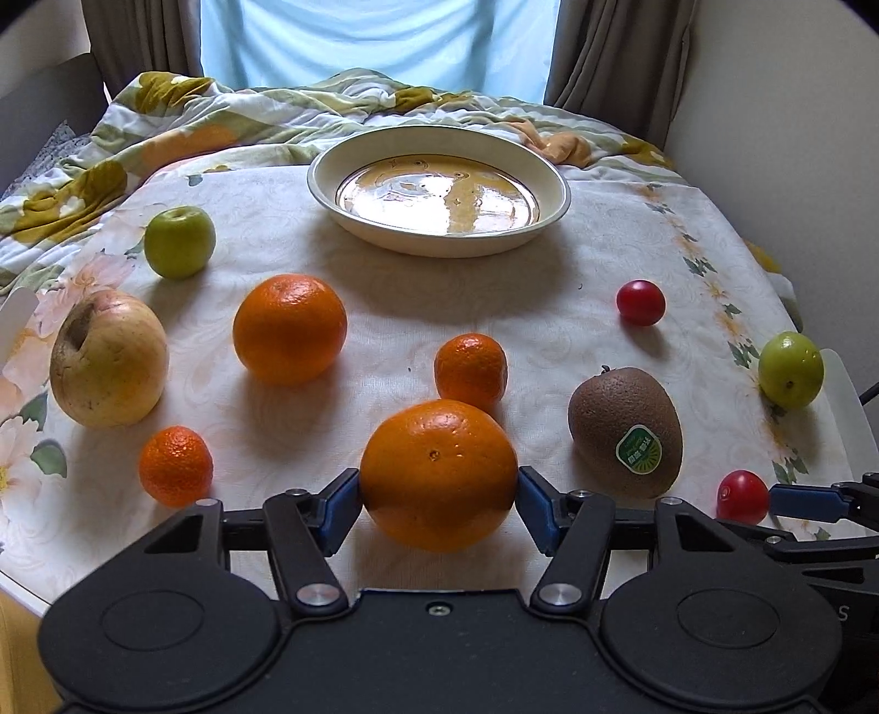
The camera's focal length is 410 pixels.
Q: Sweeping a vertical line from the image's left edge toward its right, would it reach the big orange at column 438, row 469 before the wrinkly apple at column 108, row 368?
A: no
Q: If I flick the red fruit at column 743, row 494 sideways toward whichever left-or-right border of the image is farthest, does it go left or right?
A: left
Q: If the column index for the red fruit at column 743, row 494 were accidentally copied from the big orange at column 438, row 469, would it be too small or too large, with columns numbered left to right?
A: too small
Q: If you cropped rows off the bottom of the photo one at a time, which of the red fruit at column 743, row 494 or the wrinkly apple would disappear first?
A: the red fruit
